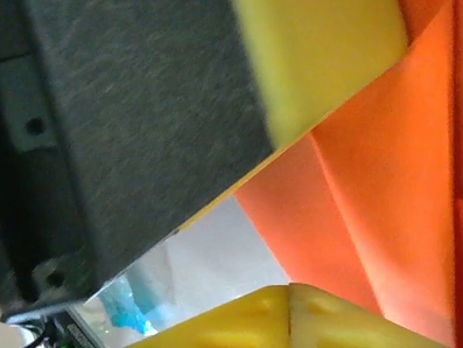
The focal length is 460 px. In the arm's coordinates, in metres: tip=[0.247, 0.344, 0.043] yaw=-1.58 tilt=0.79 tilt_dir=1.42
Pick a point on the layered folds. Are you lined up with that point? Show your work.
Layered folds: at (402, 169)
Where the gripper would land, going straight down: (375, 249)
Gap right in the image ≈ 0.006 m
Gap up in the image ≈ 0.024 m
Image right, in the arm's axes = (cos(yaw), sin(yaw)) = (cos(-1.58), sin(-1.58)) = (-0.009, -1.000)
Image up, in the arm's axes = (-sin(yaw), cos(yaw)) = (1.000, -0.009)
Move = gap right * image right + gap up * image up = 0.006 * (-0.009, -1.000) + 0.024 * (1.000, -0.009) = (0.024, -0.006) m
New position = tip + move = (0.247, 0.344) + (0.024, -0.006) = (0.271, 0.338) m
Length of the move = sqrt(0.024^2 + (-0.006)^2) = 0.025 m
Lined up (within 0.02 m)? 0.025 >= 0.02, so no
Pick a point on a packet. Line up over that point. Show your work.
Packet: at (123, 303)
Where the gripper would land, going straight down: (375, 249)
Gap right in the image ≈ -0.156 m
Gap up in the image ≈ -0.106 m
Image right, in the arm's axes = (cos(yaw), sin(yaw)) = (cos(-1.58), sin(-1.58)) = (-0.009, -1.000)
Image up, in the arm's axes = (-sin(yaw), cos(yaw)) = (1.000, -0.009)
Move = gap right * image right + gap up * image up = -0.156 * (-0.009, -1.000) + (-0.106) * (1.000, -0.009) = (-0.105, 0.157) m
New position = tip + move = (0.247, 0.344) + (-0.105, 0.157) = (0.142, 0.501) m
Length of the move = sqrt((-0.105)^2 + 0.157^2) = 0.189 m
Lined up before the move (within 0.02 m)? 0.189 >= 0.02, so no
